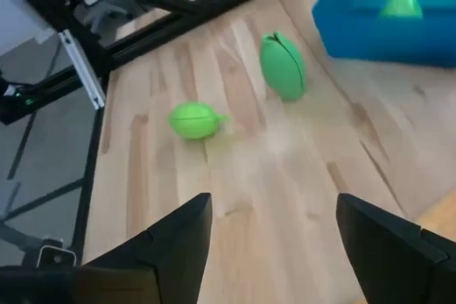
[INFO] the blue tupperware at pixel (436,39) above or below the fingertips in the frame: above
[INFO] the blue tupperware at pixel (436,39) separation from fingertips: 289 mm
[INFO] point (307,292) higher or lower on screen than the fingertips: lower
